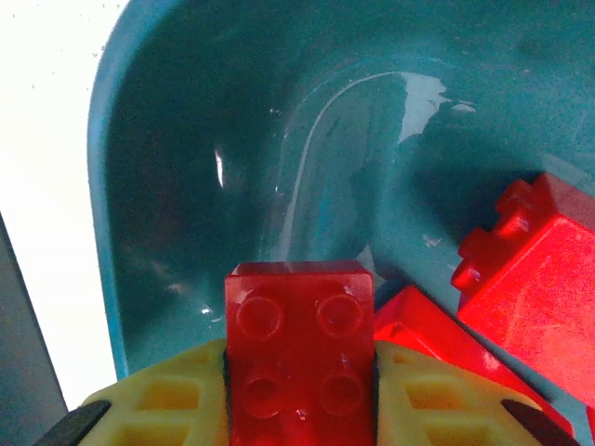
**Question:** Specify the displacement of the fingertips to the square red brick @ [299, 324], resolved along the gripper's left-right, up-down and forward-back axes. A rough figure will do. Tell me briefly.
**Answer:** 0 centimetres to the left, 2 centimetres up and 1 centimetre back, relative to the hand.

